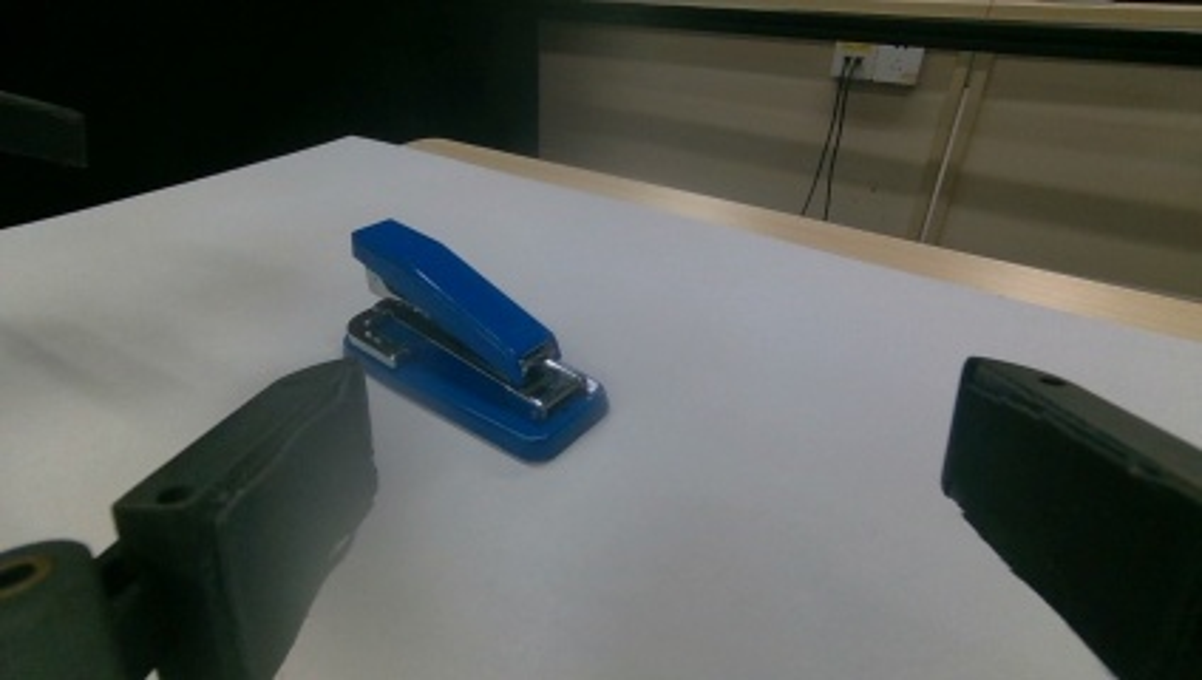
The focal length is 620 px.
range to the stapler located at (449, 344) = 26.7 cm.
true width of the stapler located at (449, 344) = 5.9 cm.
